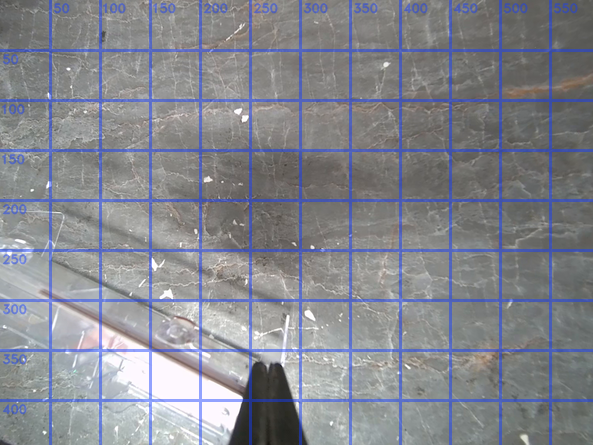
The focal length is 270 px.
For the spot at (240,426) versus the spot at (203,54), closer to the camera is the spot at (240,426).
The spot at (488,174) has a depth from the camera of 0.199 m.
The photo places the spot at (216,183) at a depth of 0.201 m.
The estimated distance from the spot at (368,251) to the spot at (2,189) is 0.304 m.
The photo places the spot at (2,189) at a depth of 0.203 m.
